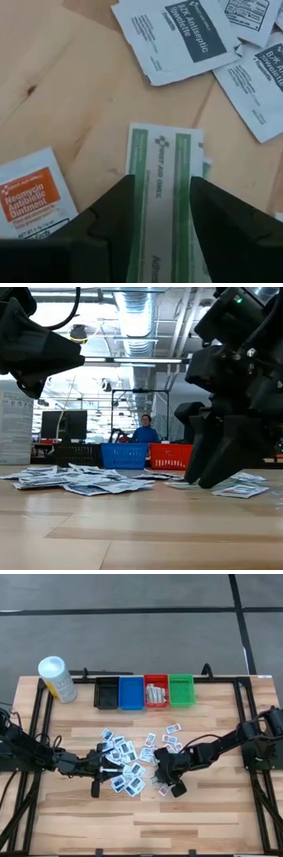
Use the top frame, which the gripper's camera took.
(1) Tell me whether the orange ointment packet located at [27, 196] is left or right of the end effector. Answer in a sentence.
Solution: Relative to my fingers, the orange ointment packet located at [27, 196] is on my left.
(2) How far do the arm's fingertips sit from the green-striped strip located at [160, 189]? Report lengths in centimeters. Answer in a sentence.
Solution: The gap from the gripper tips to the green-striped strip located at [160, 189] is around 0.5 centimeters.
